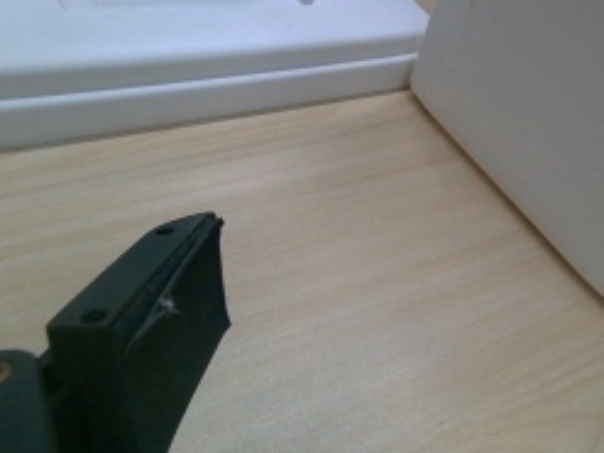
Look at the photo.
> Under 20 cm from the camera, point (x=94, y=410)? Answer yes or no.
Yes
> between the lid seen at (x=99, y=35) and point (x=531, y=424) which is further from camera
lid seen at (x=99, y=35)
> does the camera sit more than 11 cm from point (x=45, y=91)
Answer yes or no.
Yes
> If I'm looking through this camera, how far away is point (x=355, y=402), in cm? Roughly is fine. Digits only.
17
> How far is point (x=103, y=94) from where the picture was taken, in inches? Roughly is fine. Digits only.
9
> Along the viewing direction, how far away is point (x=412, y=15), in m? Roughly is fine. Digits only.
0.28
